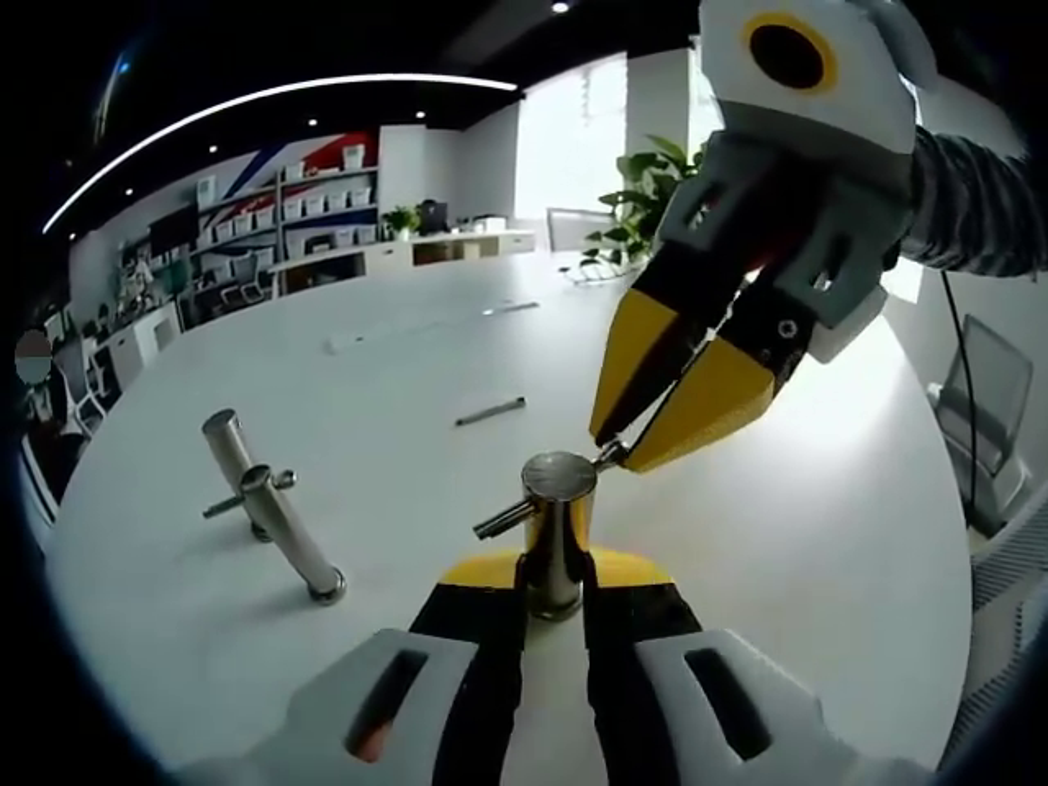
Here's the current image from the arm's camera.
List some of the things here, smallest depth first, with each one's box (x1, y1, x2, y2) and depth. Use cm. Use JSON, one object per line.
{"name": "green potted plant", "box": [581, 136, 704, 265], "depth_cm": 64.4}
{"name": "gray office chair", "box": [547, 208, 612, 252], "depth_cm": 154.1}
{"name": "white cabinet", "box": [364, 242, 413, 277], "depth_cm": 237.8}
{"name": "green potted plant", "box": [382, 206, 421, 241], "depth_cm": 270.5}
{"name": "white storage bin", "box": [283, 198, 303, 221], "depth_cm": 316.5}
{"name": "white storage bin", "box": [342, 144, 365, 172], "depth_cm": 346.8}
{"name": "white storage bin", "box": [328, 190, 349, 211], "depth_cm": 355.2}
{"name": "white storage bin", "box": [350, 187, 372, 208], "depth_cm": 376.8}
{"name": "white storage bin", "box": [355, 224, 377, 246], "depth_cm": 401.2}

